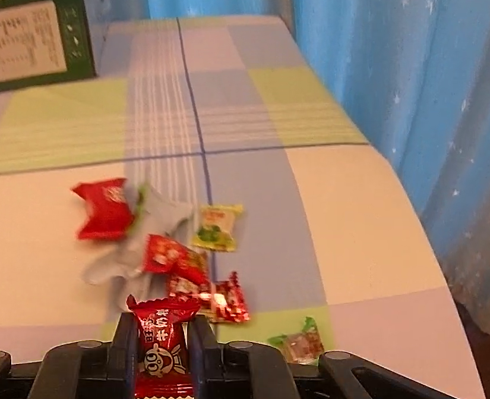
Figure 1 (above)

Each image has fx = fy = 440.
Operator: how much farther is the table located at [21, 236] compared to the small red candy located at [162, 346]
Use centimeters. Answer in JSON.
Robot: {"estimate_cm": 19.7}
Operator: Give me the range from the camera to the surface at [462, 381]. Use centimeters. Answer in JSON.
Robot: {"estimate_cm": 24.7}
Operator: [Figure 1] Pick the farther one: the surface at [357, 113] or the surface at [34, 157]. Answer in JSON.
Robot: {"estimate": "surface at [357, 113]"}
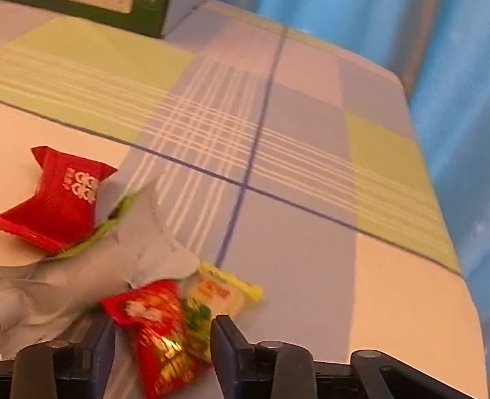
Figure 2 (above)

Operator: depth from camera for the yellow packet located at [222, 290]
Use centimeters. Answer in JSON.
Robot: {"estimate_cm": 19.5}
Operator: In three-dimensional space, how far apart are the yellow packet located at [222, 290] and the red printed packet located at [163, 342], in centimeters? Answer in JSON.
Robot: {"estimate_cm": 4.6}
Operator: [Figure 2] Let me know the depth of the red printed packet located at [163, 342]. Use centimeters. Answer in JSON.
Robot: {"estimate_cm": 15.6}
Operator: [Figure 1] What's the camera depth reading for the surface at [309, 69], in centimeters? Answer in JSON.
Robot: {"estimate_cm": 55.8}
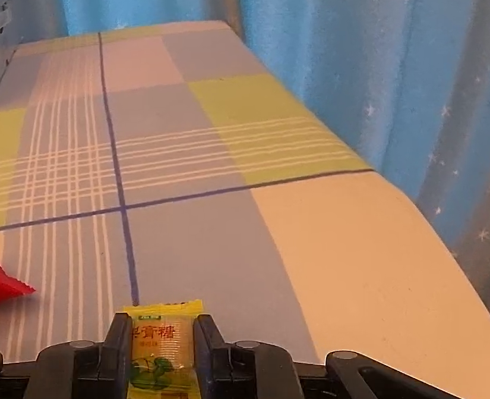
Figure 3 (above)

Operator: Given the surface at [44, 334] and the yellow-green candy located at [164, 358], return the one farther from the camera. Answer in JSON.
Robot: {"estimate": "surface at [44, 334]"}
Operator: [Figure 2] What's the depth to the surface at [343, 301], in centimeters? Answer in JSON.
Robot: {"estimate_cm": 22.5}
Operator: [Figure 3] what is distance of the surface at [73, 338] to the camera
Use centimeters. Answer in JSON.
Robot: {"estimate_cm": 18.1}
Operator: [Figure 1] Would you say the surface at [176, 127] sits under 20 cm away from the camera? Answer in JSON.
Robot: {"estimate": false}
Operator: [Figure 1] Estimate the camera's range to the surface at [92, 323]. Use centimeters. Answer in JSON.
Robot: {"estimate_cm": 27.1}
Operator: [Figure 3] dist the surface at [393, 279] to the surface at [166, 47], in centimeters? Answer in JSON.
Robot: {"estimate_cm": 37.8}
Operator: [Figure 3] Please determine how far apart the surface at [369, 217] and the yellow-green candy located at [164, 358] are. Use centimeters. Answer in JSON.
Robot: {"estimate_cm": 16.4}
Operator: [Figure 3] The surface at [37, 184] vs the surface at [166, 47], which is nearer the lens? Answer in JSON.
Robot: {"estimate": "surface at [37, 184]"}
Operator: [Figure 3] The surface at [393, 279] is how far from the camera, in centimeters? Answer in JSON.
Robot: {"estimate_cm": 21.9}
